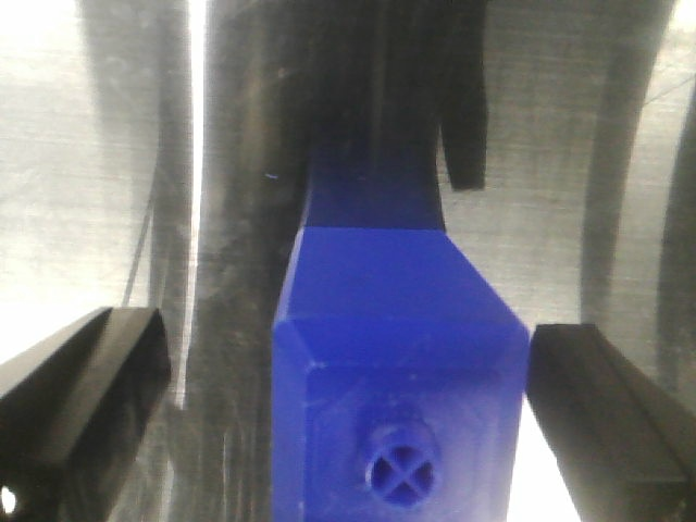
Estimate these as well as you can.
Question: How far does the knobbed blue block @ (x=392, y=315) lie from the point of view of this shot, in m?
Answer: Around 0.095 metres.

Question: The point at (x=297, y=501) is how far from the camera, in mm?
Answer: Around 93 millimetres.

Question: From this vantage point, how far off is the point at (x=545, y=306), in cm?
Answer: Around 16.5 centimetres.

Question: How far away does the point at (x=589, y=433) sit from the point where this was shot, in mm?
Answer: Around 84 millimetres.

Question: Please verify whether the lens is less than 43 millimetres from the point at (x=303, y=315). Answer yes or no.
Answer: No.

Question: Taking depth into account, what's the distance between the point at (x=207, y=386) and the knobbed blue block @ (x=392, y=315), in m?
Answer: Around 0.106 metres.

